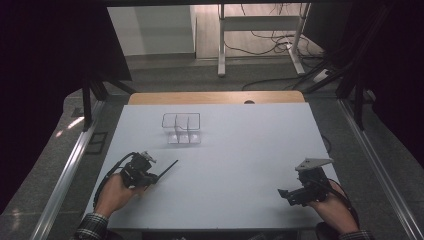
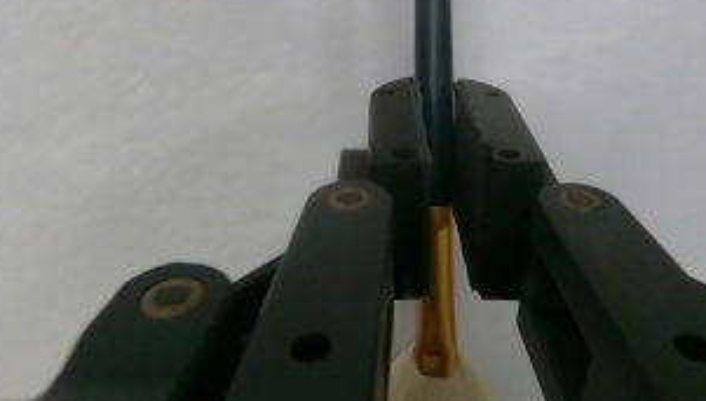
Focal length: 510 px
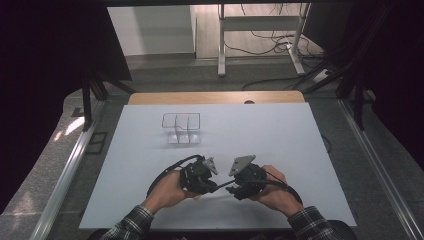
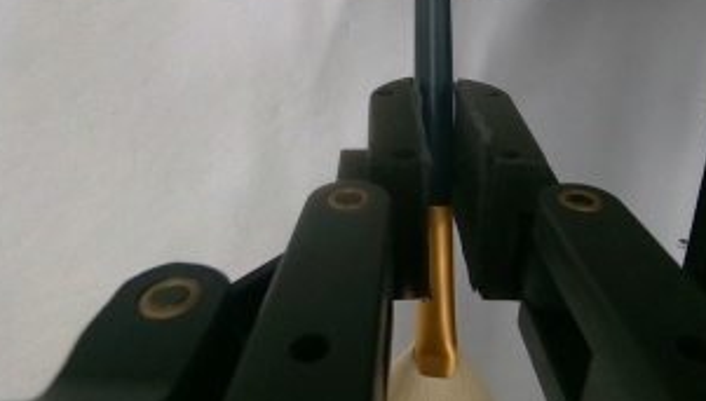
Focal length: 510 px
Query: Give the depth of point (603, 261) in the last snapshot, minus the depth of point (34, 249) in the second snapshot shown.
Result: -64 mm
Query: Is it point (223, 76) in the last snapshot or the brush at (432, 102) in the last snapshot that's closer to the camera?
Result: The brush at (432, 102) in the last snapshot
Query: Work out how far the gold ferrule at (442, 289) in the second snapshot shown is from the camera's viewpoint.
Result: 95 mm
